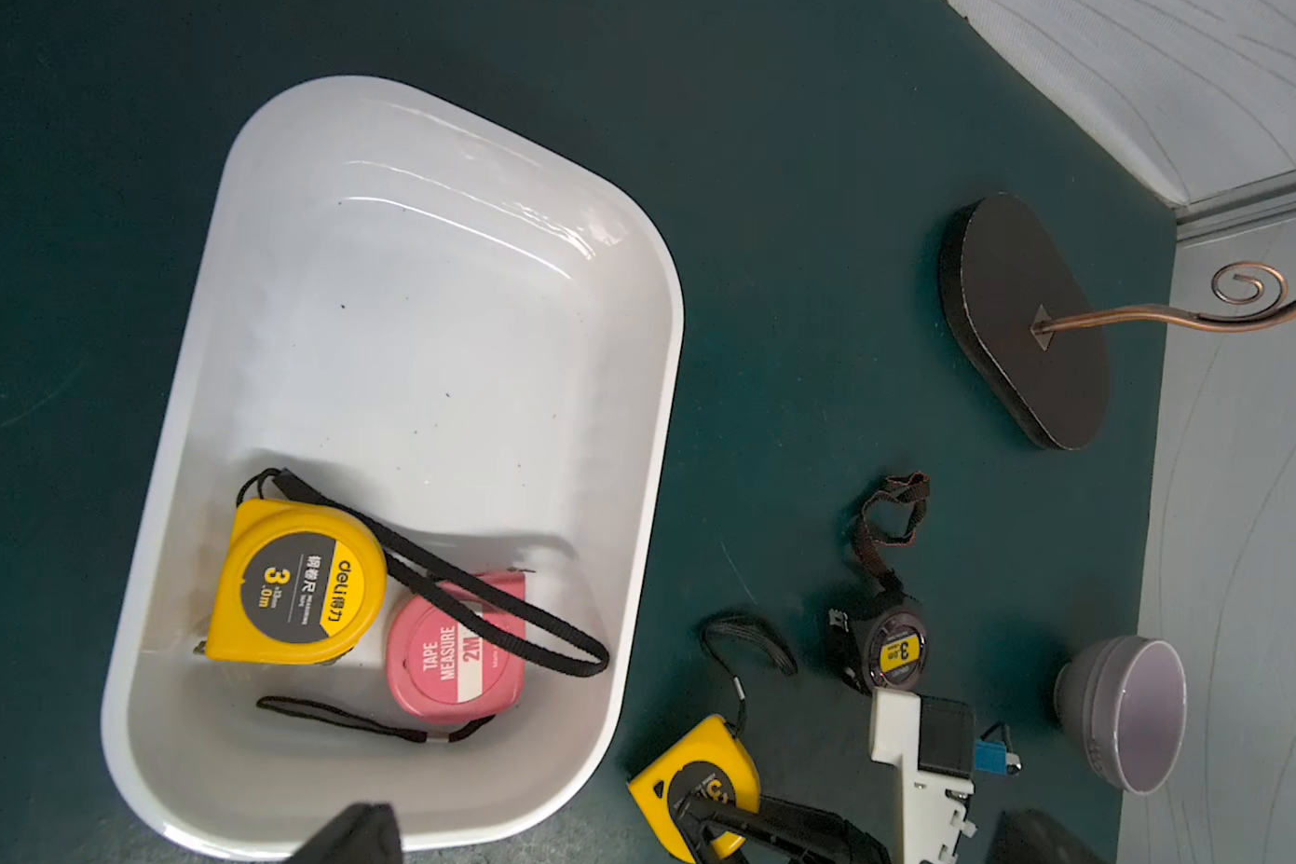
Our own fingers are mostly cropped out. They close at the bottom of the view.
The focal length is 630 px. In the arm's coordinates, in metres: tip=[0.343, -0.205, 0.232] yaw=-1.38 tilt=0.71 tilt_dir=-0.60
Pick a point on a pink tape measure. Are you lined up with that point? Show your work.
Pink tape measure: at (456, 678)
Going straight down, the gripper lands at: (454, 624)
Gap right in the picture ≈ 0.001 m
Gap up in the picture ≈ -0.022 m
Picture right, in the arm's axes = (cos(yaw), sin(yaw)) = (cos(-1.38), sin(-1.38)) = (0.190, -0.982)
Picture up, in the arm's axes = (-sin(yaw), cos(yaw)) = (0.982, 0.190)
Move = gap right * picture right + gap up * picture up = 0.001 * (0.190, -0.982) + (-0.022) * (0.982, 0.190) = (-0.021, -0.005) m
Target = tip + move = (0.343, -0.205) + (-0.021, -0.005) = (0.322, -0.210) m
Distance to move = sqrt((-0.021)^2 + (-0.005)^2) = 0.022 m
Lined up (within 0.02 m)? 0.022 >= 0.02, so no
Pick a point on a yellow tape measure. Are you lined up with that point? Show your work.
Yellow tape measure: at (300, 589)
Going straight down, the gripper lands at: (454, 624)
Gap right in the picture ≈ -0.055 m
Gap up in the picture ≈ 0.019 m
Picture right, in the arm's axes = (cos(yaw), sin(yaw)) = (cos(-1.38), sin(-1.38)) = (0.190, -0.982)
Picture up, in the arm's axes = (-sin(yaw), cos(yaw)) = (0.982, 0.190)
Move = gap right * picture right + gap up * picture up = -0.055 * (0.190, -0.982) + 0.019 * (0.982, 0.190) = (0.008, 0.058) m
Target = tip + move = (0.343, -0.205) + (0.008, 0.058) = (0.351, -0.147) m
Distance to move = sqrt(0.008^2 + 0.058^2) = 0.059 m
Lined up (within 0.02 m)? 0.059 >= 0.02, so no
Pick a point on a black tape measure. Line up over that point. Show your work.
Black tape measure: at (878, 639)
Going straight down, the gripper lands at: (454, 624)
Gap right in the picture ≈ 0.239 m
Gap up in the picture ≈ -0.031 m
Picture right, in the arm's axes = (cos(yaw), sin(yaw)) = (cos(-1.38), sin(-1.38)) = (0.190, -0.982)
Picture up, in the arm's axes = (-sin(yaw), cos(yaw)) = (0.982, 0.190)
Move = gap right * picture right + gap up * picture up = 0.239 * (0.190, -0.982) + (-0.031) * (0.982, 0.190) = (0.015, -0.241) m
Target = tip + move = (0.343, -0.205) + (0.015, -0.241) = (0.358, -0.446) m
Distance to move = sqrt(0.015^2 + (-0.241)^2) = 0.241 m
Lined up before the move (within 0.02 m)? 0.241 >= 0.02, so no
